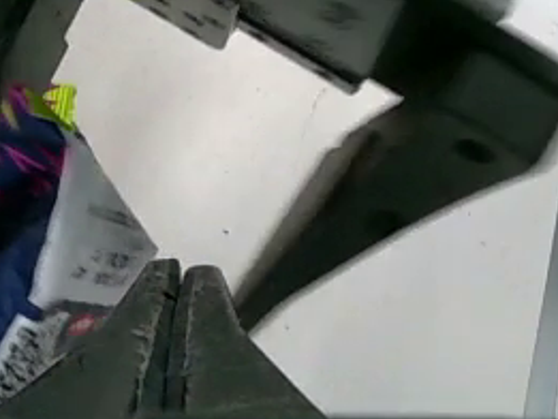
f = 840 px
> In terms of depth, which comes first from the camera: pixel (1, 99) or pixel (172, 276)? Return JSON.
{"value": "pixel (172, 276)"}
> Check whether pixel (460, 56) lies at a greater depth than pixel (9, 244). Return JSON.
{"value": false}
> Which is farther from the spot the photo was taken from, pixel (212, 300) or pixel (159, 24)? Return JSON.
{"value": "pixel (159, 24)"}
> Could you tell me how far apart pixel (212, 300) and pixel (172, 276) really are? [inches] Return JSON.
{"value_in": 0.6}
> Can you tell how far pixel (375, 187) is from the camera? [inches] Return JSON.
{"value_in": 6.6}
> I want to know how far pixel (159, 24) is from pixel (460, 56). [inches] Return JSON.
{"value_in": 13.2}
